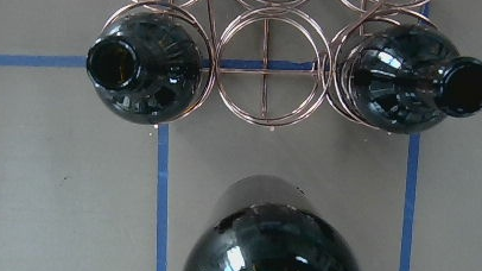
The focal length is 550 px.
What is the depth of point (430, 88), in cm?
27.5
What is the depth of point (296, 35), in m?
0.505
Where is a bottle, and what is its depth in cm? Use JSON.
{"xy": [144, 62], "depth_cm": 26.3}
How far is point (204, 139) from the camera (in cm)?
52.1
